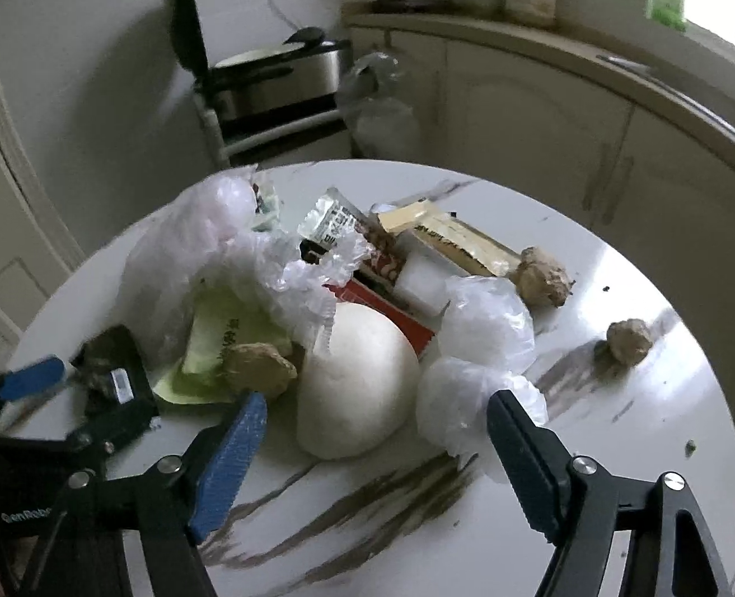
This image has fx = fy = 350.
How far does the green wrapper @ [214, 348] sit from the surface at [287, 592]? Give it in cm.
11.7 centimetres.
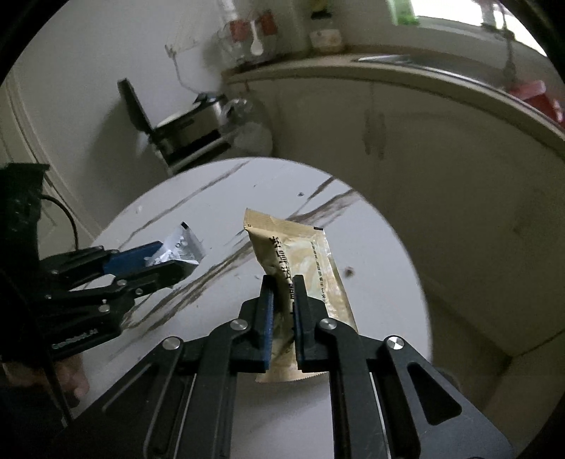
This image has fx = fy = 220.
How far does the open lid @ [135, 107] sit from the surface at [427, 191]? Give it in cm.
101.1 centimetres.
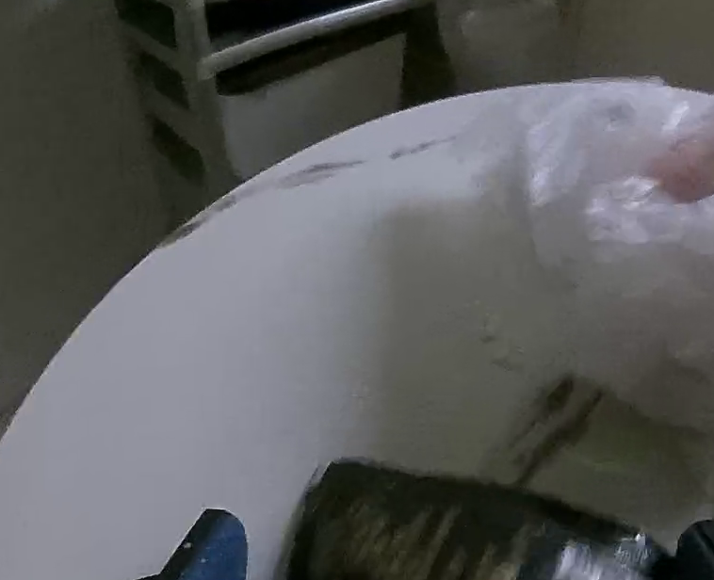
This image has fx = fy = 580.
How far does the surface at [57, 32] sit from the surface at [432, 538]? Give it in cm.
84.5 centimetres.
